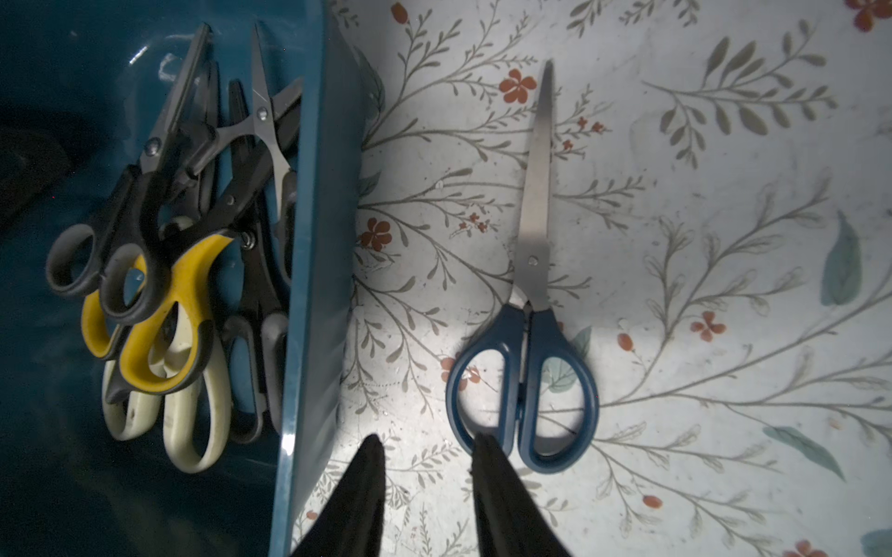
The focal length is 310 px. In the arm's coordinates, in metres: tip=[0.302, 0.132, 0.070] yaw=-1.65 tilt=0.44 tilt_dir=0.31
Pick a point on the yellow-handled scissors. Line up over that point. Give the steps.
Yellow-handled scissors: at (178, 298)
Going straight down, the gripper lands at: (453, 381)
Error right in the picture ≈ -0.133 m
Error up in the picture ≈ 0.035 m
Picture right, in the arm's axes = (cos(yaw), sin(yaw)) = (cos(-1.65), sin(-1.65)) = (-0.079, -0.997)
Picture up, in the arm's axes = (-sin(yaw), cos(yaw)) = (0.997, -0.079)
Move = error right × picture right + error up × picture up = -0.133 × (-0.079, -0.997) + 0.035 × (0.997, -0.079) = (0.045, 0.130) m
Target = tip + move = (0.302, 0.132) + (0.045, 0.130) = (0.347, 0.262) m
Length of the move = √(0.045² + 0.130²) = 0.138 m
Lined up before moving (within 0.02 m)? 0.138 ≥ 0.02, so no
